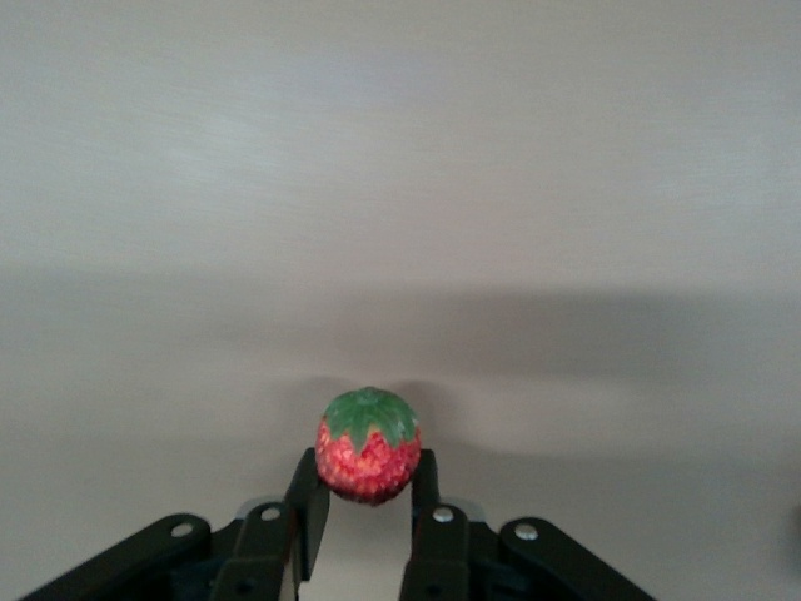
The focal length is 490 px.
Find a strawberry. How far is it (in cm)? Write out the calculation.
Position in the image: (368, 445)
Opposite edges: (355, 499), (382, 389)
Size in the image = sqrt((382 - 355)^2 + (499 - 389)^2) = 113 px
Real size ≈ 3.2 cm
Depth = focal length * real size / size in the image = 490 * 3.2 / 113 = 13.9 cm
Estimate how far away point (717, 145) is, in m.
0.157
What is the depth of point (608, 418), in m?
0.171
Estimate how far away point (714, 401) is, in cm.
16.8
